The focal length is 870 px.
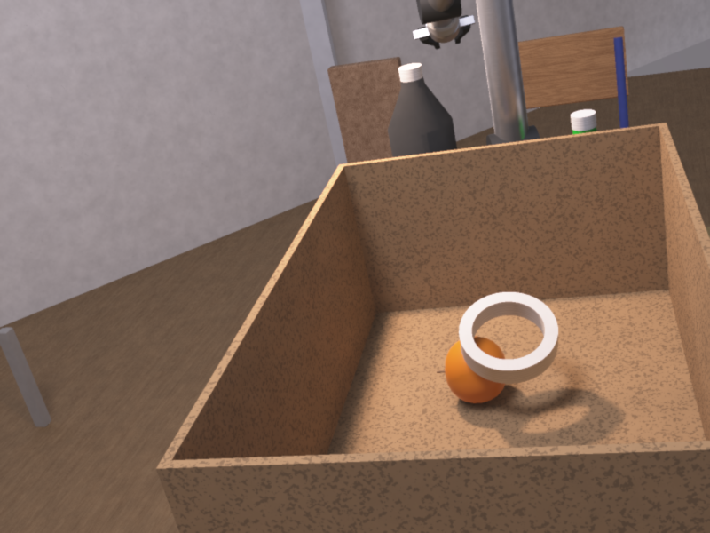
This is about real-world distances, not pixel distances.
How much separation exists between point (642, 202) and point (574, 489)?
60.2cm

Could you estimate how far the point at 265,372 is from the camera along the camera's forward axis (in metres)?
0.792

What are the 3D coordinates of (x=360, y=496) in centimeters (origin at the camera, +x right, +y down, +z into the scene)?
(0.4, 15.2, 57.7)

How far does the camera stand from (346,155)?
292.1 centimetres

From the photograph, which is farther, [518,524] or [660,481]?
[518,524]

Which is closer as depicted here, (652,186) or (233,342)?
(233,342)

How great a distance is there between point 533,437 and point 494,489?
357 millimetres

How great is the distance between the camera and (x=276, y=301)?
835mm

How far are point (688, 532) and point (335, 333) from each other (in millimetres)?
534

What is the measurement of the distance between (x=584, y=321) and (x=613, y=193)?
0.527ft

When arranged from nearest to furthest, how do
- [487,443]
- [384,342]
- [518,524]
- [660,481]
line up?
[660,481] → [518,524] → [487,443] → [384,342]

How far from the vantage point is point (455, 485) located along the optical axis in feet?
1.828

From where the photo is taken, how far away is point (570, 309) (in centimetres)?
110.9

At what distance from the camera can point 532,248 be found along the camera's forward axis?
43.92 inches

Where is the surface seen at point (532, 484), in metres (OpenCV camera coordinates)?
(0.111, 0.136, 0.545)

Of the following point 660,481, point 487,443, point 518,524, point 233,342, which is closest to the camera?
point 660,481

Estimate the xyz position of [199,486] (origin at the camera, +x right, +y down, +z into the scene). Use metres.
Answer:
(-0.107, 0.152, 0.602)

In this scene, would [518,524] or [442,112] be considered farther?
[442,112]

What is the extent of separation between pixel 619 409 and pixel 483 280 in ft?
0.969

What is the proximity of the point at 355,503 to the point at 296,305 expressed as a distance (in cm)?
33.7

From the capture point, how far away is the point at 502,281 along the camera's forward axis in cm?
114.5

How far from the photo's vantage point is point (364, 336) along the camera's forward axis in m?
1.134

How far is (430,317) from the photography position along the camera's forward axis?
1163 mm
